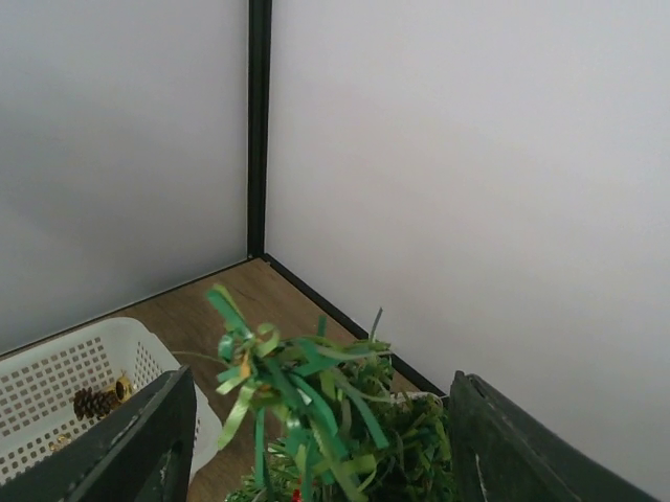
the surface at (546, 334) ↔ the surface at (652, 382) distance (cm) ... 11.4
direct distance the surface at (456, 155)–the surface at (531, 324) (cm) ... 24.2
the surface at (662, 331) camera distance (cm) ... 42.6
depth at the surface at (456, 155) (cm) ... 53.1
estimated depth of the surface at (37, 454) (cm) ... 50.4
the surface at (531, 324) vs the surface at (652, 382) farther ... surface at (531, 324)
